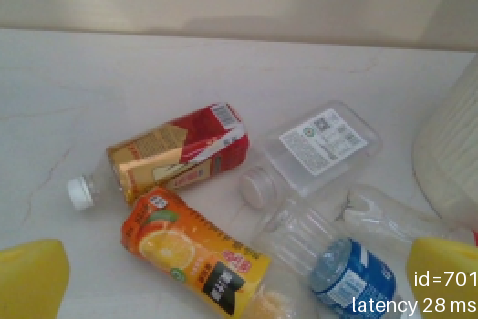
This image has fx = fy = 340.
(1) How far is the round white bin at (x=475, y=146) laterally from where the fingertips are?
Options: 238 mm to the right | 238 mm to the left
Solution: 238 mm to the right
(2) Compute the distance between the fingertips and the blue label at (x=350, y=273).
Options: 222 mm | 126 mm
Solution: 222 mm
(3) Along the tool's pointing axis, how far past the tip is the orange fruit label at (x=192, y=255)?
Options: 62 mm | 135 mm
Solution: 135 mm
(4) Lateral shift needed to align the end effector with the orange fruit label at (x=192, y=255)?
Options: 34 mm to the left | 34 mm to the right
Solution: 34 mm to the left
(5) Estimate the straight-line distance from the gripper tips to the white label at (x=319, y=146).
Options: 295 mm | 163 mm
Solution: 295 mm
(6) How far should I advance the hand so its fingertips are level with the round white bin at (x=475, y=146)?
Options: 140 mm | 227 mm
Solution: 227 mm
